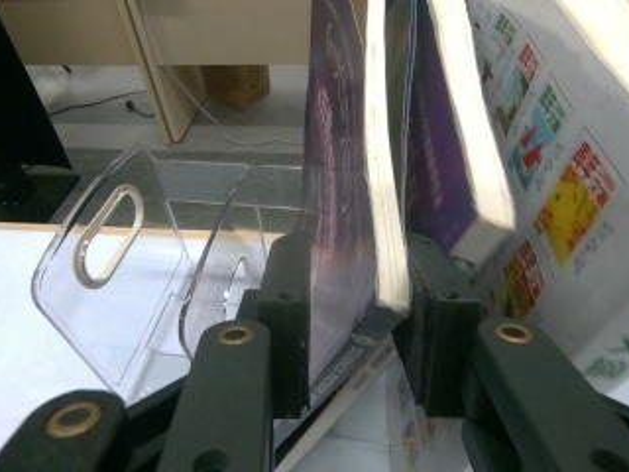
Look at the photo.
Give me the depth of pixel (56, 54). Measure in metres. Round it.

approximately 1.54 metres

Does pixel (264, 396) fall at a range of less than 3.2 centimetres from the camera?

no

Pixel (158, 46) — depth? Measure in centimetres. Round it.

approximately 150 centimetres

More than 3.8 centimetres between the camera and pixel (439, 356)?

yes

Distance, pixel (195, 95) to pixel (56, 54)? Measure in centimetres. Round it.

approximately 52 centimetres

